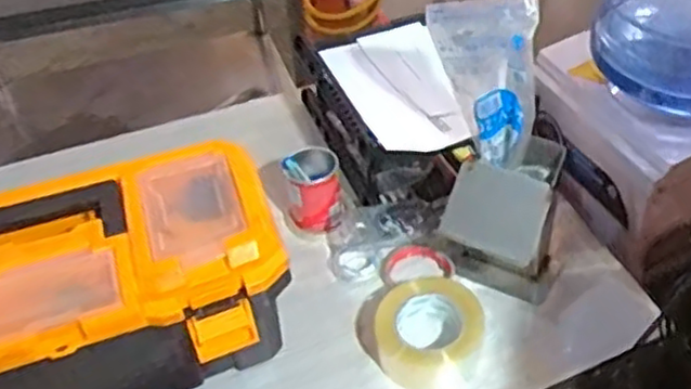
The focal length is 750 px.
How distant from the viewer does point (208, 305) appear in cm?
77.1

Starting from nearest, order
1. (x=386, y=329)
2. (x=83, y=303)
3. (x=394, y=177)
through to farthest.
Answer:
(x=83, y=303) < (x=386, y=329) < (x=394, y=177)

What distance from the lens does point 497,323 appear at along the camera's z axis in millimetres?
905

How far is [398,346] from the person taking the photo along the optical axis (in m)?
0.86

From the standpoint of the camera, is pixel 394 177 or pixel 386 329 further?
pixel 394 177

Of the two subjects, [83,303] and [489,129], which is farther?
[489,129]

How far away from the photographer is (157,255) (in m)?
0.77

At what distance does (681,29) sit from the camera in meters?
0.91

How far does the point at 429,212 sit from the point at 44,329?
0.47 meters

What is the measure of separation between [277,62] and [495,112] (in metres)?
1.87

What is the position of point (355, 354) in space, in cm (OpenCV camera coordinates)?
(1.6, 18.6, 90.2)

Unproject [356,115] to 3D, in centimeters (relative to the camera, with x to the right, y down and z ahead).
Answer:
(2.0, -11.5, 109.2)

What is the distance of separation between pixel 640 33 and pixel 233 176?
563mm

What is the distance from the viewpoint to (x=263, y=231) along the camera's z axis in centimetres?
77.5

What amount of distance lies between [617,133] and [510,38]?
313mm

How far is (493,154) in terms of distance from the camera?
2.866 feet

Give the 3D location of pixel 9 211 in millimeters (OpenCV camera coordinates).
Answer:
(-335, 15, 829)

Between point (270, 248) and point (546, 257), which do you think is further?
point (546, 257)

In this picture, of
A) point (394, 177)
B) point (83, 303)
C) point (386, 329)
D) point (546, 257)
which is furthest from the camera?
point (394, 177)

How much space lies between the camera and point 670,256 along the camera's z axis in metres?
1.08

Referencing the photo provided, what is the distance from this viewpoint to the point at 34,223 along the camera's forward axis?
83.3 cm

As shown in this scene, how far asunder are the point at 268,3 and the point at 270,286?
214.7cm

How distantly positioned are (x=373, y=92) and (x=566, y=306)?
0.41 m
